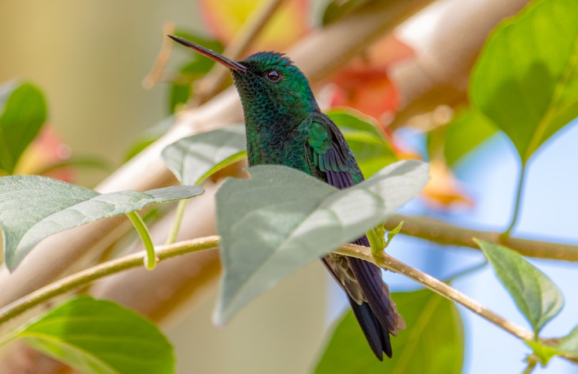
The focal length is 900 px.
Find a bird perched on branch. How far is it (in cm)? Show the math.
Position in the image: (314, 155)
Endpoints: (252, 56), (391, 356)
Apparent size = √((391 − 252)² + (356 − 56)²) = 331 px
Actual size ≈ 8.6 cm
Distance = focal length × actual size ÷ apparent size = 900 × 8.6 ÷ 331 = 23.4 cm
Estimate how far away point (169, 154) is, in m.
0.19
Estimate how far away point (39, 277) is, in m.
0.20
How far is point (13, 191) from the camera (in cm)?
15.4
